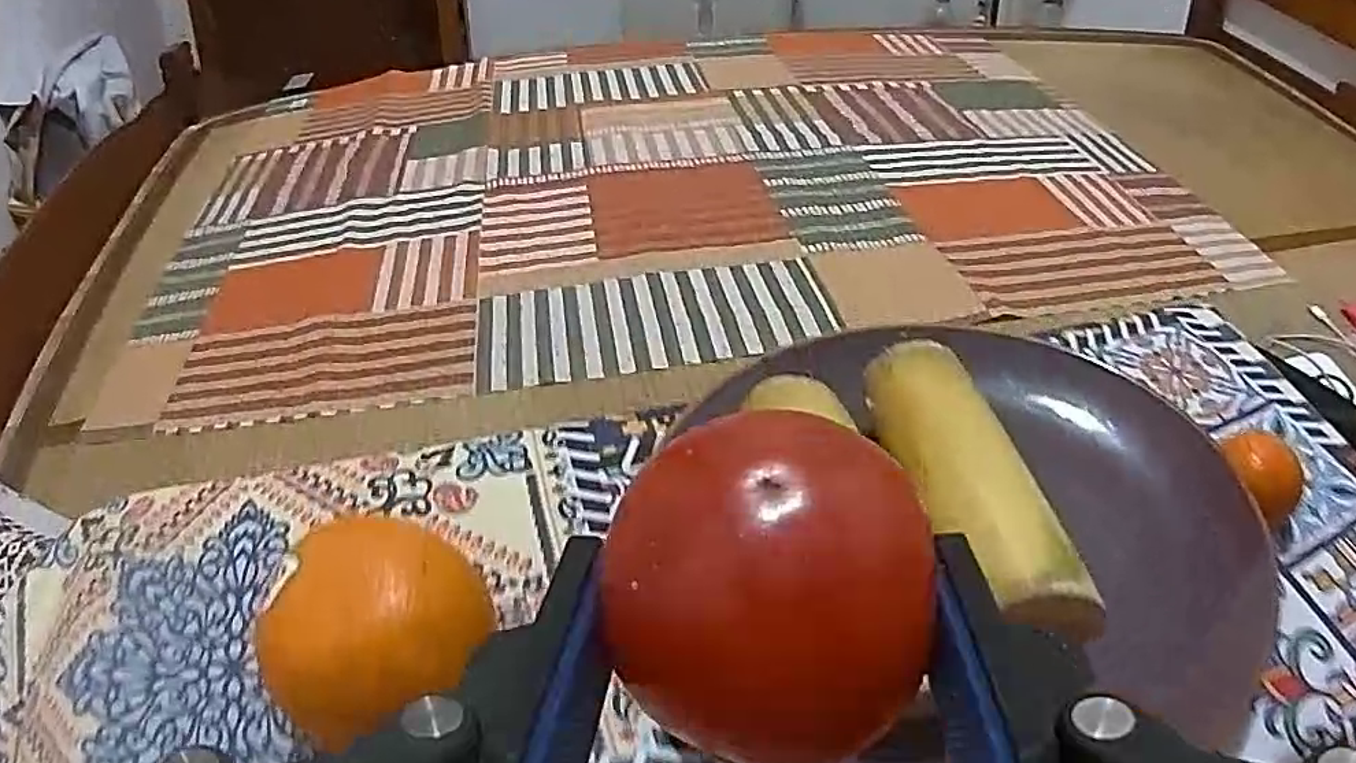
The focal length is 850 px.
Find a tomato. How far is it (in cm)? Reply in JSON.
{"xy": [766, 558], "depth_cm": 9.5}
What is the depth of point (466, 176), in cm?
87.4
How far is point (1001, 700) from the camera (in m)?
0.081
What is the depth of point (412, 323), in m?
0.663
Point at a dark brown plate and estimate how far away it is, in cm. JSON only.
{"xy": [1153, 508], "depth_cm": 25.6}
